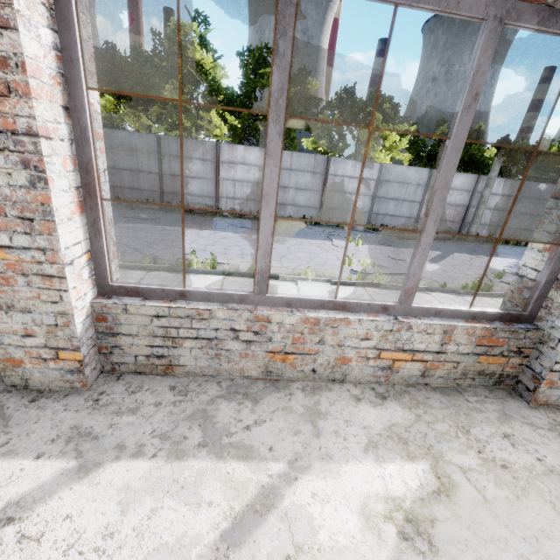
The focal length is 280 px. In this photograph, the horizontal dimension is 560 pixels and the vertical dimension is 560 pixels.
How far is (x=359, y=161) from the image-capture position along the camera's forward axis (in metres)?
15.7

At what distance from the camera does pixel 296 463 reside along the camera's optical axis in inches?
73.9

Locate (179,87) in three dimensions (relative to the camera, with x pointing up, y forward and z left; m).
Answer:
(11.33, 16.52, 5.91)

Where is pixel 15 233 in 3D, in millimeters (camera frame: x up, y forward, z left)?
(289, 1729, 1634)

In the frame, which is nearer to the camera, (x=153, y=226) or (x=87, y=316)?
(x=87, y=316)

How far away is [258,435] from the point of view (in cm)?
204

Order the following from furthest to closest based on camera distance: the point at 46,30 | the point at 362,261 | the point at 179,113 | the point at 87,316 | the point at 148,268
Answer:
the point at 179,113 → the point at 362,261 → the point at 148,268 → the point at 87,316 → the point at 46,30

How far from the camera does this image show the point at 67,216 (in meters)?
1.82

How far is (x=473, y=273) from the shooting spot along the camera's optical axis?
10.8m

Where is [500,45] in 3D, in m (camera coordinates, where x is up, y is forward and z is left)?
(59.73, 71.19, -55.95)

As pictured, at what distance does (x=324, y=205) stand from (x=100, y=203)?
15.5 metres

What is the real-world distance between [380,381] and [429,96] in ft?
330

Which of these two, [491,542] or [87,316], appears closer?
[491,542]

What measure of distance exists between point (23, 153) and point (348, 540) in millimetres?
2784

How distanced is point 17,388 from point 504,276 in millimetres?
13699

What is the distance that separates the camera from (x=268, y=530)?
1.52m

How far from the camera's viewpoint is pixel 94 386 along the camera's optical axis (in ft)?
7.48

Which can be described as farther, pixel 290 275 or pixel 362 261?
pixel 362 261

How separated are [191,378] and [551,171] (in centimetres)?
2617

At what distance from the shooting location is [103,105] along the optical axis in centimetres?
1733

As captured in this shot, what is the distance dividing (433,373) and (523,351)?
86 cm

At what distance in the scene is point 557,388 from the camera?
2580 millimetres

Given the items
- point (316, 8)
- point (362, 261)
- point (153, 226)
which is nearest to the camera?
point (362, 261)
